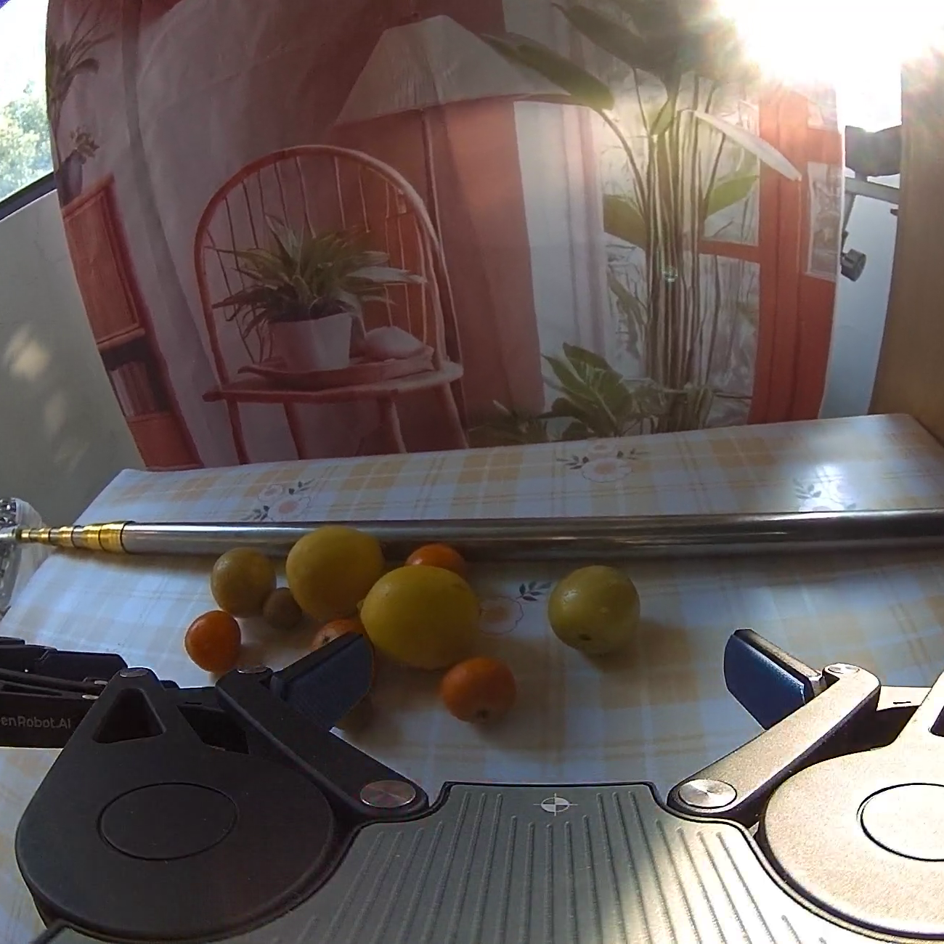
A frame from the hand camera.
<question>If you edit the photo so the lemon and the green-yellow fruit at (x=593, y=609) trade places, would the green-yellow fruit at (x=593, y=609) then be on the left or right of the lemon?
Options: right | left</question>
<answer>left</answer>
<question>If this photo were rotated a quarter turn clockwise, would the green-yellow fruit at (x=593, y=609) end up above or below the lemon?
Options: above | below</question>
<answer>below</answer>
